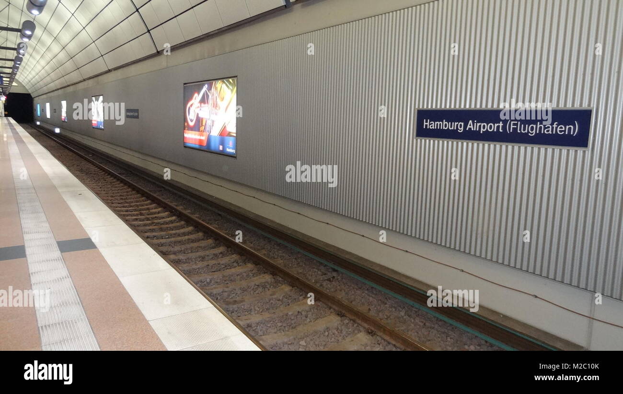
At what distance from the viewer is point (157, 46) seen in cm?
1338

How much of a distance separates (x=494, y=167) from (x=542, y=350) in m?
1.87

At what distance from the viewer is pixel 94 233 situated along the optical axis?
20.6 feet

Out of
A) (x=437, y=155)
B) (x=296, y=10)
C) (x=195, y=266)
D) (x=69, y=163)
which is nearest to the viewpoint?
(x=437, y=155)

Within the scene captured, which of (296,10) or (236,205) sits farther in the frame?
(236,205)

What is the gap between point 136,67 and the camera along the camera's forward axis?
53.1ft

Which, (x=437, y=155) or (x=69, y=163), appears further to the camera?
(x=69, y=163)

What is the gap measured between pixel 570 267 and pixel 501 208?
85cm

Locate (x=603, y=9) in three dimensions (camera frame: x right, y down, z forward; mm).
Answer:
(2518, -1615, 3549)

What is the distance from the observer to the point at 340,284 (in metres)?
5.64

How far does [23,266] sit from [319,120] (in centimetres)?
466

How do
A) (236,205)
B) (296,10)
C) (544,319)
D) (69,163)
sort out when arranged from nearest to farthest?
1. (544,319)
2. (296,10)
3. (236,205)
4. (69,163)

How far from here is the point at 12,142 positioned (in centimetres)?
2323

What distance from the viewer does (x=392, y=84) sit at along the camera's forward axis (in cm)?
561

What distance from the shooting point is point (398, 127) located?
18.3 ft

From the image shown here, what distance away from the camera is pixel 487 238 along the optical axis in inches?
181

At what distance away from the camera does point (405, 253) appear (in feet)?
18.8

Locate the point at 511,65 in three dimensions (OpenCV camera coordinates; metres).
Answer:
(2.06, -1.35, 4.23)

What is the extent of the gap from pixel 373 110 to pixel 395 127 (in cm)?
52

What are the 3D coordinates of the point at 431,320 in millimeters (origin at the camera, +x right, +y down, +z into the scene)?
(1354, 1390, 4645)

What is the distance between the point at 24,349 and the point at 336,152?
4.86 meters

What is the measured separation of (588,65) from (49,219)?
789 centimetres

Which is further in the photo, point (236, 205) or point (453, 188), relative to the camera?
point (236, 205)
